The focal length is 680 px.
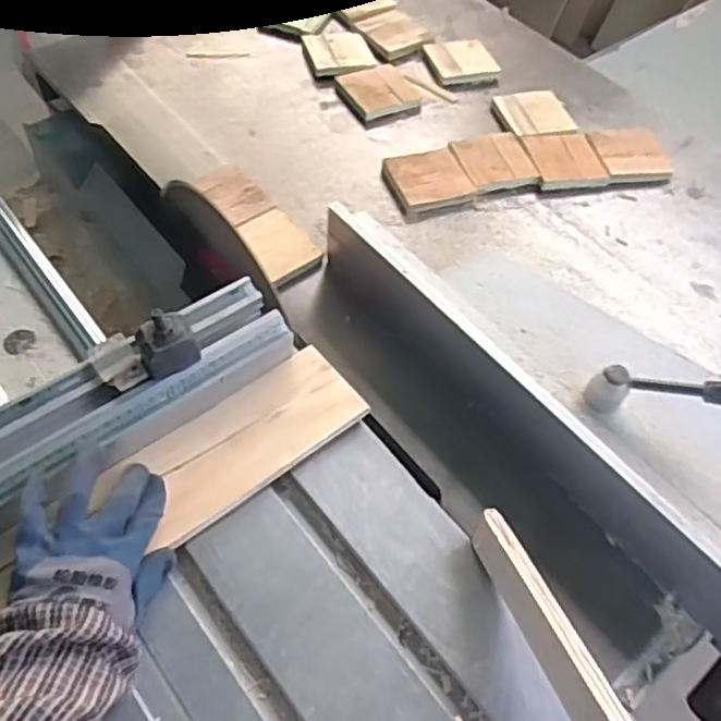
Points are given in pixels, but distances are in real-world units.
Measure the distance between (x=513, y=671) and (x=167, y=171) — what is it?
0.662 metres

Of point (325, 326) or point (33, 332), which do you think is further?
point (33, 332)

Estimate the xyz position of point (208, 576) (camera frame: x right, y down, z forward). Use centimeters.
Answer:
(-12.2, 17.4, 54.6)

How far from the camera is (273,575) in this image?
1.809 ft

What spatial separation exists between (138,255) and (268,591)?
46.9 centimetres

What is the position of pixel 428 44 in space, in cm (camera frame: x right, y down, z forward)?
(10.1, -46.9, 100.8)

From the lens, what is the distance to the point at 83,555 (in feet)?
1.568

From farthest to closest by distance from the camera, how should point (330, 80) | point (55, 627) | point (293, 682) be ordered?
point (330, 80), point (293, 682), point (55, 627)

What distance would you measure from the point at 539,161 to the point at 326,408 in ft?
1.468

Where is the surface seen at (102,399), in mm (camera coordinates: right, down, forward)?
(-216, 32, 571)

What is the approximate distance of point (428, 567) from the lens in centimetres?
56.3

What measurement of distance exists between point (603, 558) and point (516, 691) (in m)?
0.138

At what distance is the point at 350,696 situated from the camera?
1.646ft

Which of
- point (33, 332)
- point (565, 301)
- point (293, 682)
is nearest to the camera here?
point (293, 682)

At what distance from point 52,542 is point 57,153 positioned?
666 millimetres

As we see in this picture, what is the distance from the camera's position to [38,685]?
40.4 cm

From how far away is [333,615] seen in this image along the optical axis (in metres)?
0.535

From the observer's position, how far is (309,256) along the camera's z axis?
2.456 ft

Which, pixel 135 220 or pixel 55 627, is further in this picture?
pixel 135 220

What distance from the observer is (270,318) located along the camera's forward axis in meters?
0.625

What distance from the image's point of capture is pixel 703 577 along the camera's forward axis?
52.1 centimetres

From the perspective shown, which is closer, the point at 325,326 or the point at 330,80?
the point at 325,326

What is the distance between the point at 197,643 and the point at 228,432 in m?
0.173
